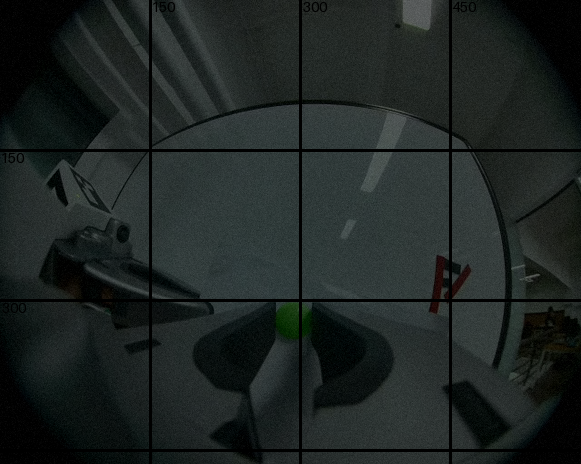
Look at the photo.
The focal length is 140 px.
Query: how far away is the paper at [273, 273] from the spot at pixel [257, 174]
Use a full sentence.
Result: The straight-line distance between the spot at pixel [257, 174] and the paper at [273, 273] is 12.7 centimeters.
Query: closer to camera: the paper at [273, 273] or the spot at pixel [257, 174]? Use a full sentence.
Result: Looking at the paper at [273, 273] and the spot at pixel [257, 174], what sits nearer the lens is the paper at [273, 273].
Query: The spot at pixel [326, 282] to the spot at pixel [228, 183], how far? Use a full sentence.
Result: Measured in 3D, the distance from the spot at pixel [326, 282] to the spot at pixel [228, 183] is 17.3 centimeters.
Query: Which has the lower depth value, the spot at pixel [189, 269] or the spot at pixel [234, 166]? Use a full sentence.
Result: When the spot at pixel [189, 269] and the spot at pixel [234, 166] are compared by distance to the camera, the closer is the spot at pixel [189, 269].
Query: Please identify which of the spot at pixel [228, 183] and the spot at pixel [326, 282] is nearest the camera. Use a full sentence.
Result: In this photo, of the spot at pixel [228, 183] and the spot at pixel [326, 282], the one closer to the camera is the spot at pixel [326, 282].
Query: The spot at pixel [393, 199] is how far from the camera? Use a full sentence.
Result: From where the picture was taken, the spot at pixel [393, 199] is about 12.4 centimeters away.
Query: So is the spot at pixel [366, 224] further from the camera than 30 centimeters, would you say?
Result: no
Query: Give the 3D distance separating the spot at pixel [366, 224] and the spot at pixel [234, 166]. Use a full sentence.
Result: The straight-line distance between the spot at pixel [366, 224] and the spot at pixel [234, 166] is 19.2 centimeters.
